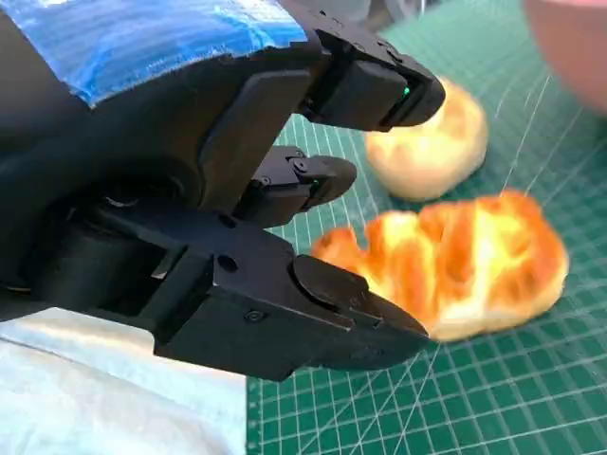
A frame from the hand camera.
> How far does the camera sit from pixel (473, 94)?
0.275 m
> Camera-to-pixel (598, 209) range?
0.178 m
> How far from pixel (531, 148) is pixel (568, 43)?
0.072 m
